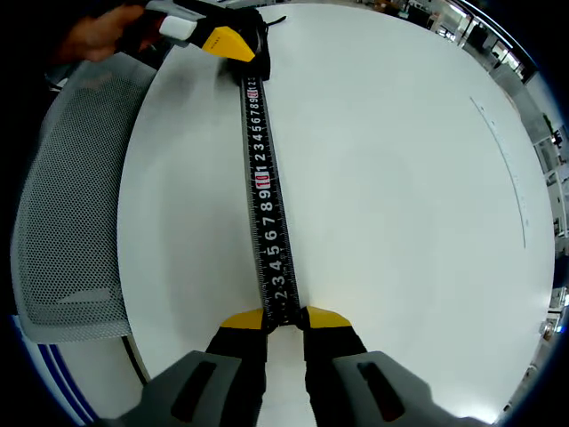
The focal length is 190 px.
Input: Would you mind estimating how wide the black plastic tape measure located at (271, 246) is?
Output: 2.2 centimetres or so.
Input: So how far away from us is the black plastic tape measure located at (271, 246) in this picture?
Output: 11.8 centimetres from the camera.
